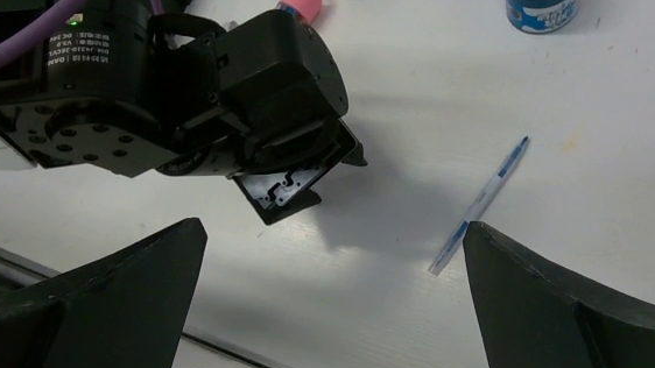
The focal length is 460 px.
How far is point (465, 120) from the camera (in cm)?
42.5
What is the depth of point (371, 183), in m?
0.441
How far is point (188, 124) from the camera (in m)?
0.235
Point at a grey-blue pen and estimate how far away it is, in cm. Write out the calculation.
Position in the image: (487, 193)
Edge pixels: (431, 273), (527, 137)
Apparent span = √((527 − 431)² + (273 − 137)²) = 166 px
Actual span ≈ 14.5 cm
Depth = focal length × actual span ÷ apparent span = 460 × 14.5 ÷ 166 = 40.2 cm
